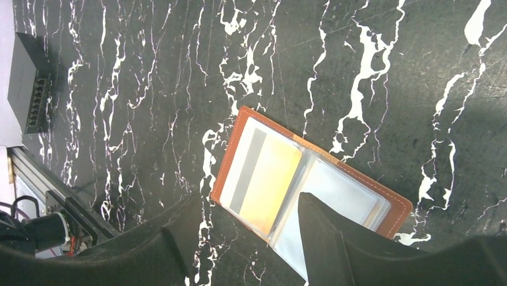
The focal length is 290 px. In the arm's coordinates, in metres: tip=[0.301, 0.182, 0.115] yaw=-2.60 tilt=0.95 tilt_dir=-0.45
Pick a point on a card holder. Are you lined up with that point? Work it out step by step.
Card holder: at (388, 198)
Going straight down, the gripper lands at: (310, 172)
Gap right in the image ~ 0.055 m
Gap up in the image ~ -0.013 m
Image right, in the arm's axes = (cos(yaw), sin(yaw)) = (cos(-2.60), sin(-2.60)) = (-0.857, -0.516)
Image up, in the arm's axes = (-sin(yaw), cos(yaw)) = (0.516, -0.857)
Move = gap right * image right + gap up * image up = 0.055 * (-0.857, -0.516) + (-0.013) * (0.516, -0.857) = (-0.054, -0.017) m
New position = tip + move = (0.301, 0.182) + (-0.054, -0.017) = (0.247, 0.165) m
Distance to move = sqrt((-0.054)**2 + (-0.017)**2) = 0.057 m
Lined up (within 0.02 m)? 0.057 >= 0.02, so no
